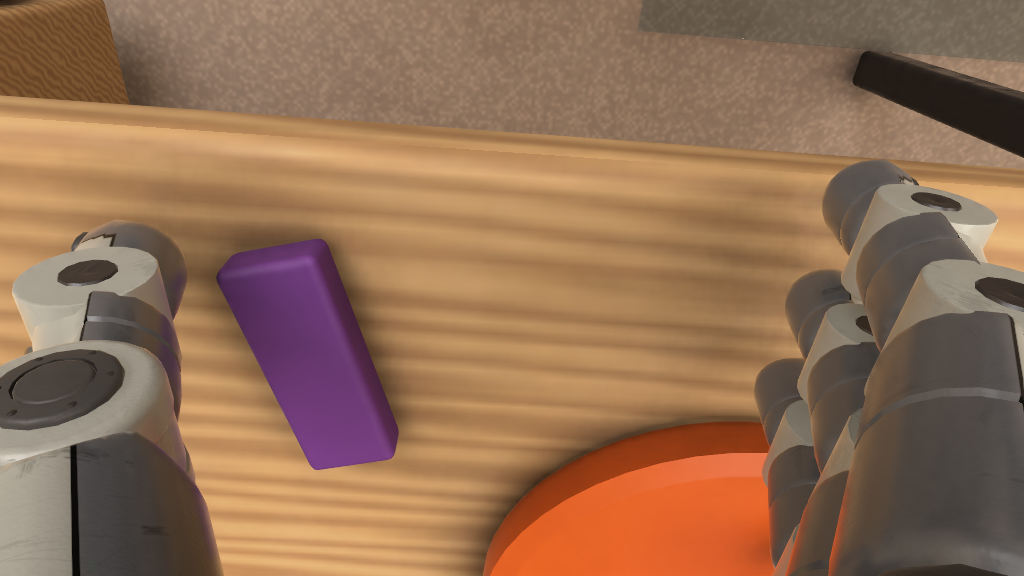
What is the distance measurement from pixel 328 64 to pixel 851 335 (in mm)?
860

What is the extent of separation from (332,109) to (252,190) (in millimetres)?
779

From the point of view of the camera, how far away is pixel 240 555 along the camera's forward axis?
249 mm

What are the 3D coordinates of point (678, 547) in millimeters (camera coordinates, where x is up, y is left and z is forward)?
(-95, -61, 218)

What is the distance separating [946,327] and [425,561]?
0.747 feet

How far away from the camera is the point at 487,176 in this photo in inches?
6.56

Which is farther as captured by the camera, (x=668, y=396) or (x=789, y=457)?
(x=668, y=396)

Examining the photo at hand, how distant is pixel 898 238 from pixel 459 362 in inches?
5.14

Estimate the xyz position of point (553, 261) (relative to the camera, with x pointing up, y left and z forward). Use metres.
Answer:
(0.008, -0.013, 0.180)

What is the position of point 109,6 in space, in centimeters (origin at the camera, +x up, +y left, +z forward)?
(38.2, 54.6, 80.8)

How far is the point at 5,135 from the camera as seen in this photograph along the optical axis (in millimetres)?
159

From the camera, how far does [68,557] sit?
0.068 metres

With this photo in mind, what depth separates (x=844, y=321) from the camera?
13.6 centimetres

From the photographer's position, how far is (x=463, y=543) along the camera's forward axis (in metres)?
0.247

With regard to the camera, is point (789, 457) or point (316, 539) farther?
point (316, 539)

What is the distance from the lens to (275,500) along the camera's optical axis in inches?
9.13

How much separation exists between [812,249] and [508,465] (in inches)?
5.08

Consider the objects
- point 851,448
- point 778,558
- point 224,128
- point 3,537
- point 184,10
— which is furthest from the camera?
point 184,10

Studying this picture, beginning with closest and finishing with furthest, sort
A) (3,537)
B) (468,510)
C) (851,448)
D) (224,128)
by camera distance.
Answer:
1. (3,537)
2. (851,448)
3. (224,128)
4. (468,510)

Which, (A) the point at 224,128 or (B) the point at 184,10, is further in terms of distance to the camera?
(B) the point at 184,10

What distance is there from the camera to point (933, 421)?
62 mm

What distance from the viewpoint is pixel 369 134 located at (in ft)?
0.552

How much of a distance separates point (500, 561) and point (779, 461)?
121mm
